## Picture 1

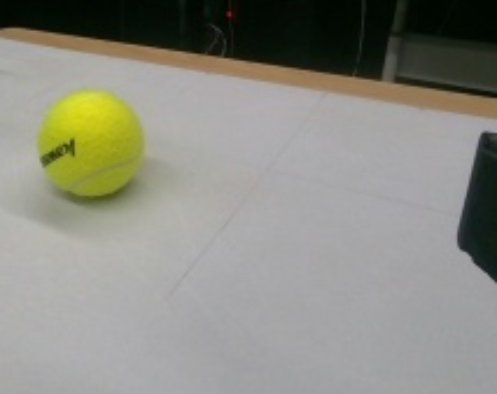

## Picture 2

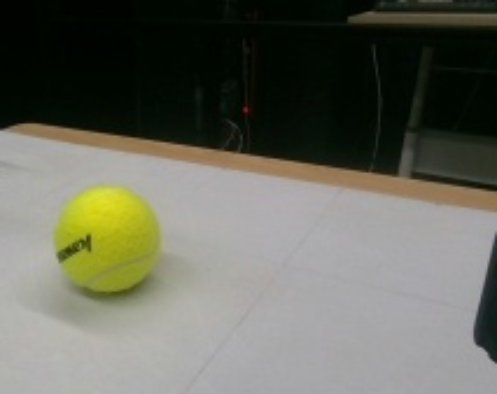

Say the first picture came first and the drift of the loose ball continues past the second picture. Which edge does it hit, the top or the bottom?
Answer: the bottom
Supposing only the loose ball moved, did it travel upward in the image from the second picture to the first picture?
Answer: yes
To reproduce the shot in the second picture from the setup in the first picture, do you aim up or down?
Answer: up
